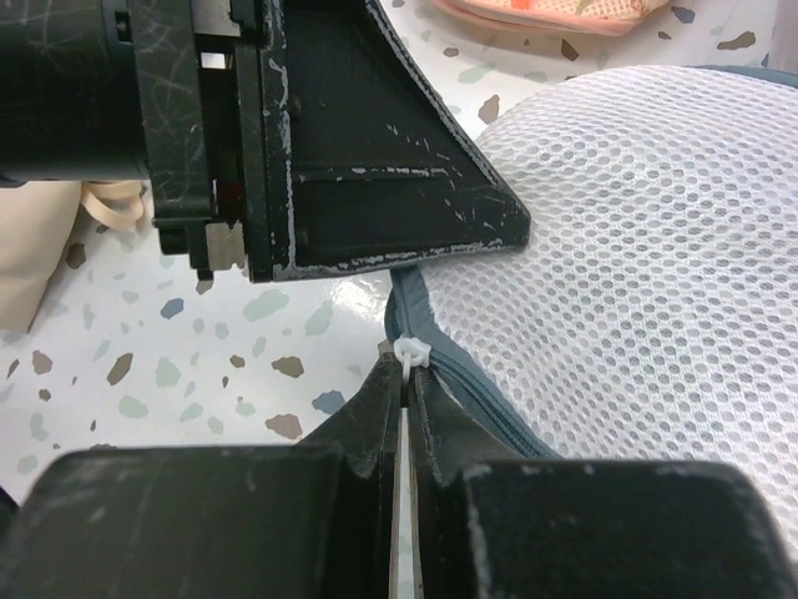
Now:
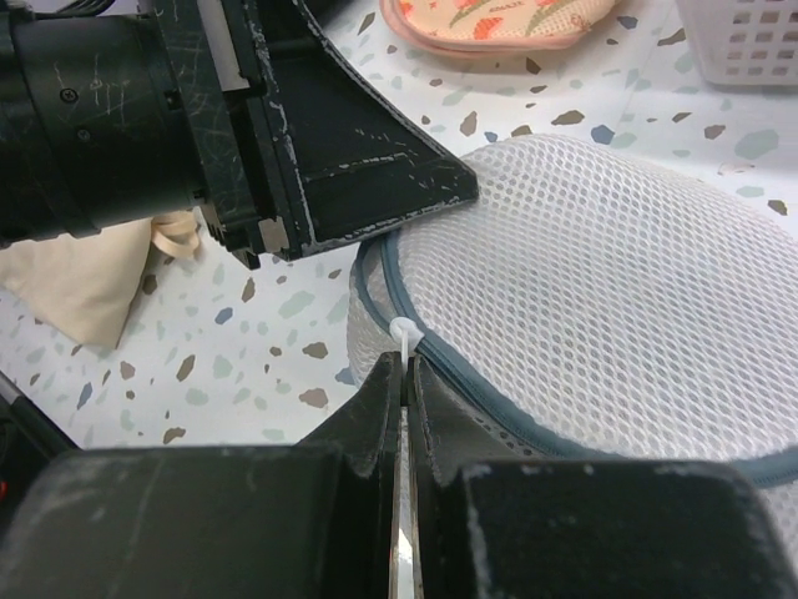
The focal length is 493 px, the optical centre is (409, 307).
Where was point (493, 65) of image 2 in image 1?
[521, 42]
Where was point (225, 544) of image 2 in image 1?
on the gripper
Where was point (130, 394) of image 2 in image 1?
[44, 395]
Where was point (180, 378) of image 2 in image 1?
[111, 381]
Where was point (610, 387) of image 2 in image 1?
hidden
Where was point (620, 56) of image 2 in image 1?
[673, 54]
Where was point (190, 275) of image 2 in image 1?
[129, 250]
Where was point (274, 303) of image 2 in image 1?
[238, 301]
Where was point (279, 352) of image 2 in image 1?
[242, 363]
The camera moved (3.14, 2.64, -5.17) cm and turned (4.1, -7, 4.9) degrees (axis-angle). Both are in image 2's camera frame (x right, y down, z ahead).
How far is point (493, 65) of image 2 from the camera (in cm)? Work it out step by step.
Same point in image 1: (521, 42)
Lens distortion: small
Corrected for the turn = (521, 42) rotated by (-4.1, 7, -4.9) degrees = (559, 67)
Shift in x = 559 − 493 = 66 px
Pixels from centre = 559 − 409 = 150 px
Depth = (focal length × move right − pixels from centre × move ahead) / shift = (493 × 3.14 − 150 × (-5.17)) / 66 = (1548.02 − (-775.5)) / 66 = 2323.52 / 66 = 35.2 cm
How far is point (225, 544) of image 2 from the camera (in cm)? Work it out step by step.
Same point in image 1: it moves with the camera, so can't triangulate
Depth ≈ 3.0 cm
